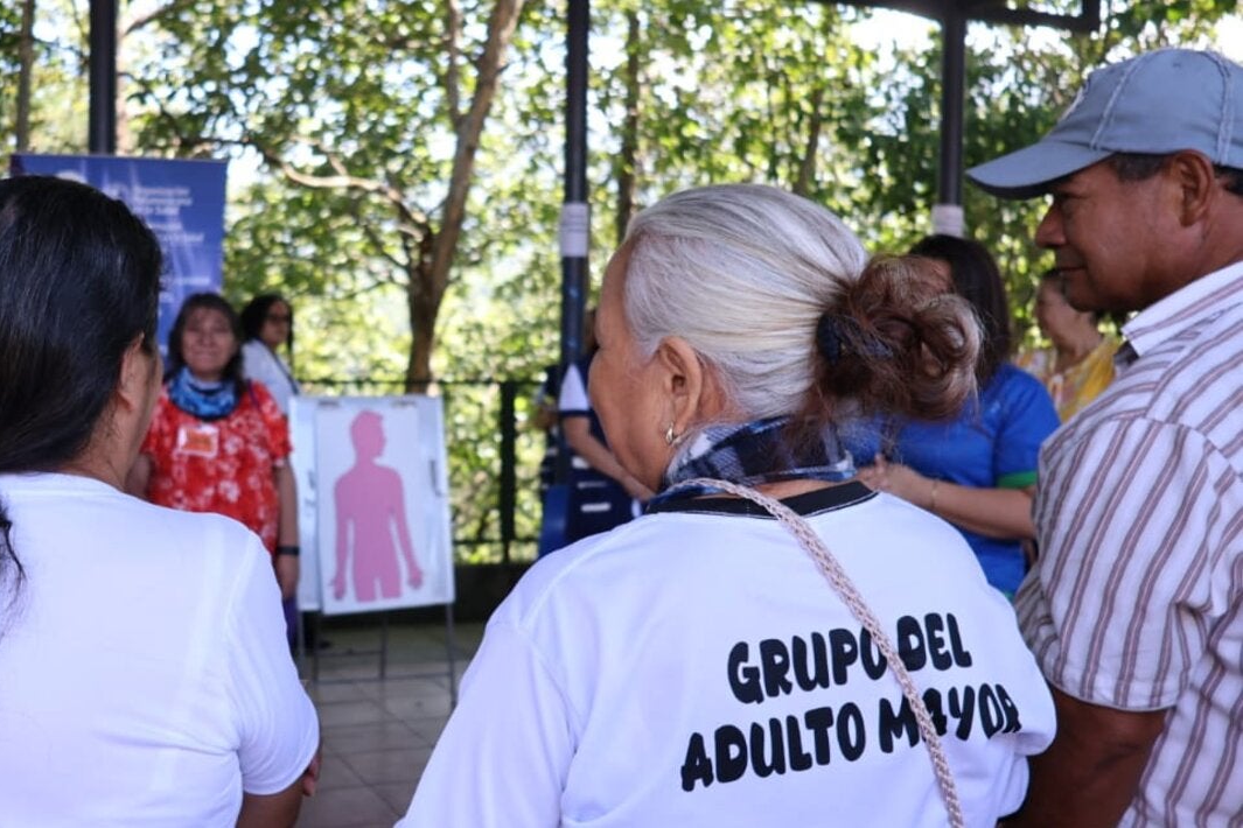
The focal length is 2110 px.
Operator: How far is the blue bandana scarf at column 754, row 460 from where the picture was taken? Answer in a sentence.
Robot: The blue bandana scarf at column 754, row 460 lies at roughly 6.2 feet from the camera.
